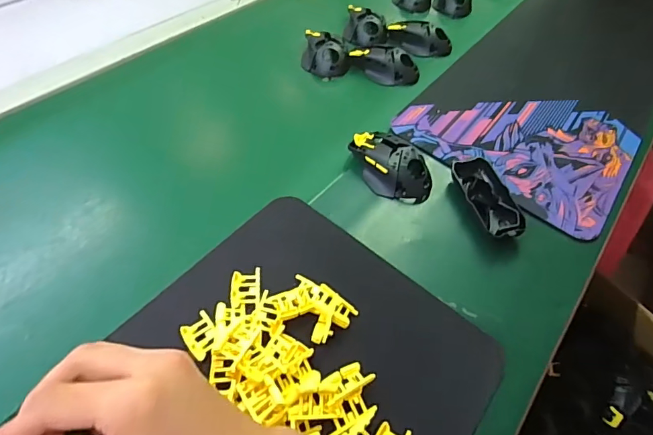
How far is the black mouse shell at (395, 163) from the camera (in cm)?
54.3
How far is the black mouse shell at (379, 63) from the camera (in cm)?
69.7
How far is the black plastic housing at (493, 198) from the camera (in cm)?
52.7
